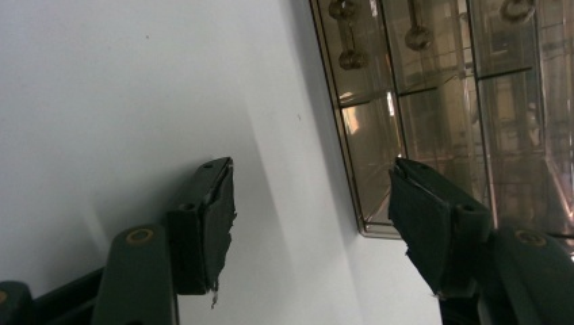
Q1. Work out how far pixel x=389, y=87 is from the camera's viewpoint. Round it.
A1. The distance from the camera to pixel x=389, y=87 is 0.15 m.

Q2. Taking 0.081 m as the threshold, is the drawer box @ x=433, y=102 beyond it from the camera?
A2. Yes.

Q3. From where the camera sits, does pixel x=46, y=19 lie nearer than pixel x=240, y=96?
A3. Yes.

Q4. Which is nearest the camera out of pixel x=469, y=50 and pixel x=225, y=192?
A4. Depth-wise, of pixel x=469, y=50 and pixel x=225, y=192, the nearer is pixel x=225, y=192.

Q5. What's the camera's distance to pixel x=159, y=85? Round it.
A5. Looking through the camera, pixel x=159, y=85 is about 0.09 m away.

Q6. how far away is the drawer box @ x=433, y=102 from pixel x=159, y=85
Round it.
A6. distance from pixel x=159, y=85 to the drawer box @ x=433, y=102 is roughly 0.12 m

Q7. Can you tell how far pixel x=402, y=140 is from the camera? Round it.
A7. Judging by eye, pixel x=402, y=140 is 0.15 m from the camera.

